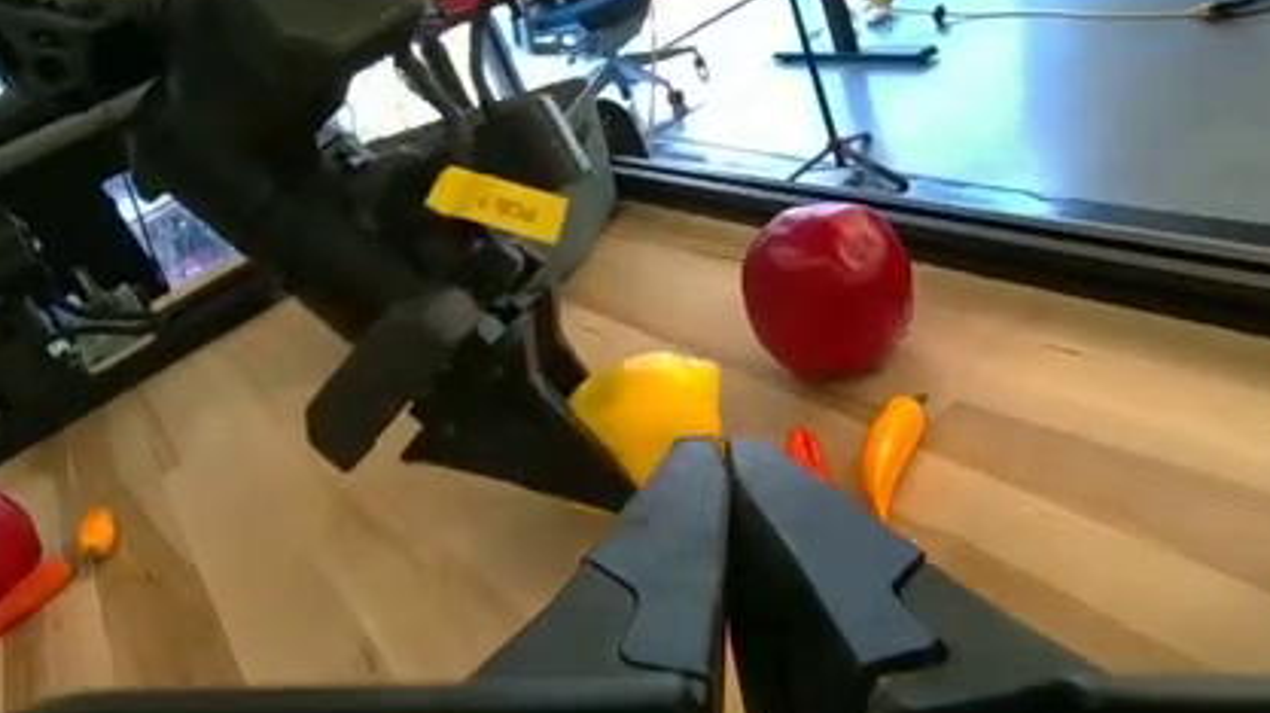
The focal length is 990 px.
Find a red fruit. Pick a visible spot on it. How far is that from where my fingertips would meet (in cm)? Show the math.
Where the fingertips would meet: at (739, 475), depth ≈ 10.9 cm
Red fruit: at (823, 275), depth ≈ 36.3 cm
Forward = object depth - fingertip depth = 36.3 - 10.9 = 25.4 cm
Right of the fingertips ≈ 5.6 cm
Down from the fingertips ≈ -3.0 cm
Straight-line distance = √(forward² + right² + down²) = √(25.4² + 5.6² + (-3.0)²) = 26.2 cm
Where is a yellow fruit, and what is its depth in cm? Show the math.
Location: (647, 400)
Opposite edges: (602, 439), (717, 365)
Apparent span = √((717 - 602)² + (439 - 365)²) = 137 px
True span ≈ 4.8 cm
Distance from the camera = focal length × true span / apparent span = 990 × 4.8 / 137 = 34.7 cm
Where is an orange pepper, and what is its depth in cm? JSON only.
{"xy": [899, 428], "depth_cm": 33.3}
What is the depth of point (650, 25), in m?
3.89
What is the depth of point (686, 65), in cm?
395.1
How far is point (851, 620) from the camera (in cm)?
6.5
